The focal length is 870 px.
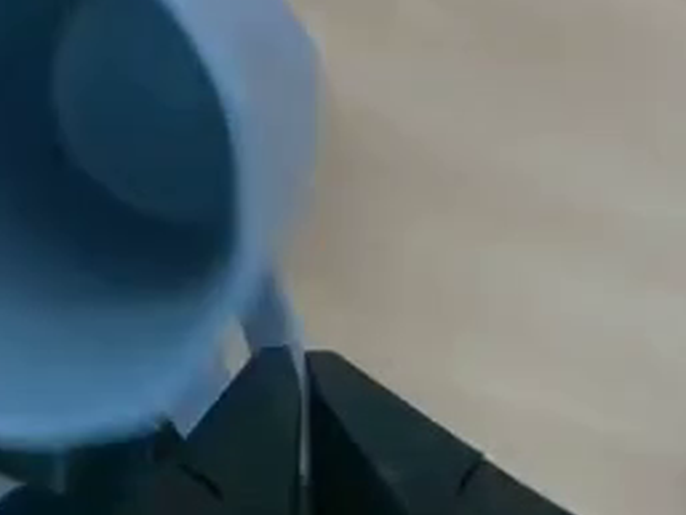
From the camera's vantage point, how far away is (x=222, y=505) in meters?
0.07

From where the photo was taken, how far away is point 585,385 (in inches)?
9.01

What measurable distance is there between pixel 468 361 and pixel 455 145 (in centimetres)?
5.7

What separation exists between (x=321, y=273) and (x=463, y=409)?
0.05 meters

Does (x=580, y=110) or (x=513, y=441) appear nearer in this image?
(x=580, y=110)

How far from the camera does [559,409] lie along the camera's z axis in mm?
232

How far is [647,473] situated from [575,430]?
2.1cm

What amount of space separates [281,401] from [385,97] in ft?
0.45

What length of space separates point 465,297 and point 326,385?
13.6 cm

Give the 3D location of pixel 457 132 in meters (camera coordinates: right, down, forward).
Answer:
(0.027, -0.030, 0.213)

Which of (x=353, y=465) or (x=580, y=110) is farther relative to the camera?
(x=580, y=110)

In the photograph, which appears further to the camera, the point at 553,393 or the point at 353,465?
the point at 553,393

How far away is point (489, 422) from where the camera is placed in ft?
0.78

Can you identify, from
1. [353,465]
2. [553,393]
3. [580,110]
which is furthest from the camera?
[553,393]

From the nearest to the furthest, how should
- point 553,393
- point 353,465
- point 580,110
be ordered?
point 353,465, point 580,110, point 553,393

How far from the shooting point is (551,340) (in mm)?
226

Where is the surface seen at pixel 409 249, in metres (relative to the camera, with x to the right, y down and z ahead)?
(0.016, -0.002, 0.224)

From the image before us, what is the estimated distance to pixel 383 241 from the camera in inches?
8.84

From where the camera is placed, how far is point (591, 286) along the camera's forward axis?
0.22m

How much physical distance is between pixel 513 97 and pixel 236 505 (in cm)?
15.9

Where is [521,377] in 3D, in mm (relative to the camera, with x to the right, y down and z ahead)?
(45, 31, 231)

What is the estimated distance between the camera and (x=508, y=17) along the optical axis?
202mm

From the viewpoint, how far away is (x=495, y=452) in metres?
0.24
